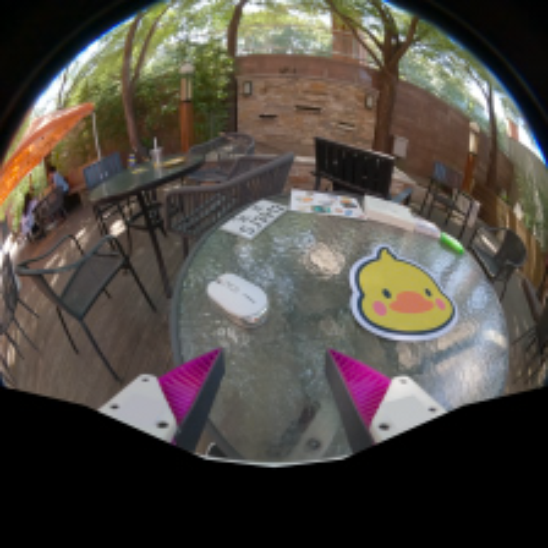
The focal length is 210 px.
<question>is the white computer mouse over 4 centimeters wide
Write 1 for yes and 0 for no.</question>
<answer>1</answer>
<question>Give an estimate of the distance between the dark monitor-like screen at column 355, row 167 and the paper sheet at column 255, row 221.</question>
<answer>79.1 centimeters.</answer>
<question>Check which of the white computer mouse and the paper sheet is farther from the camera.</question>
<answer>The paper sheet.</answer>
<question>In this picture, how far from the camera is the dark monitor-like screen?</question>
<answer>95.4 centimeters.</answer>
